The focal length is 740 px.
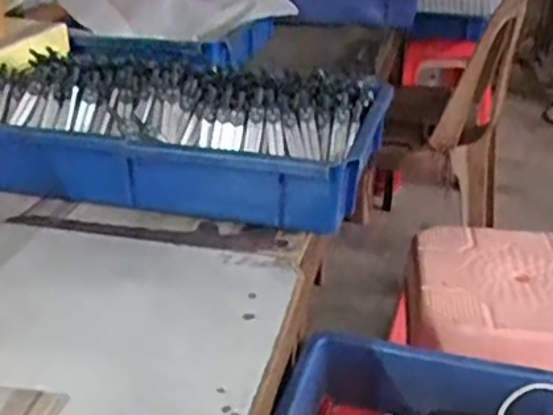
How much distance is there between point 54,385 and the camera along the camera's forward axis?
489 mm

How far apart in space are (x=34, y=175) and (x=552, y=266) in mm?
695

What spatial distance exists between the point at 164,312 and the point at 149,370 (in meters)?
0.077

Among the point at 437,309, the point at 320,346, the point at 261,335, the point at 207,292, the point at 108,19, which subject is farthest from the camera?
the point at 108,19

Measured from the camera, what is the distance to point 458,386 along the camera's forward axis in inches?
26.11

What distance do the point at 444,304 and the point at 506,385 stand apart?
25.2cm

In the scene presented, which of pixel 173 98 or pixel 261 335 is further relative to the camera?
pixel 173 98

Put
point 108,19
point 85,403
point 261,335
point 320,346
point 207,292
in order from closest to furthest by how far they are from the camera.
point 85,403
point 261,335
point 207,292
point 320,346
point 108,19

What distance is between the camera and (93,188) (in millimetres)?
724

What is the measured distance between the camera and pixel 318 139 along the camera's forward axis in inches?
27.75

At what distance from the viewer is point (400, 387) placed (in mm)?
682

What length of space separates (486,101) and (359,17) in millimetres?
623

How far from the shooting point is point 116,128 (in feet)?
2.356

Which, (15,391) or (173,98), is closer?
(15,391)

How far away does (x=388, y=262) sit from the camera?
215.6 cm

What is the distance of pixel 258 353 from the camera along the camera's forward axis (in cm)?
51.7

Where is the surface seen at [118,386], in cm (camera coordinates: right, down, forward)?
(-10.5, 11.8, 48.9)

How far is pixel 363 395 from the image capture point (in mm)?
697

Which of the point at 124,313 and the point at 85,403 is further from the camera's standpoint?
the point at 124,313

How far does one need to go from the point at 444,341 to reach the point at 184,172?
404 millimetres

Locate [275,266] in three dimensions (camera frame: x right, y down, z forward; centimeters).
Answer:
(-0.1, 5.1, 64.1)

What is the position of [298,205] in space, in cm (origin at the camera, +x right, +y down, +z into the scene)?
(2.1, -0.2, 70.0)

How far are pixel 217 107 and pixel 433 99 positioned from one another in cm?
98.4
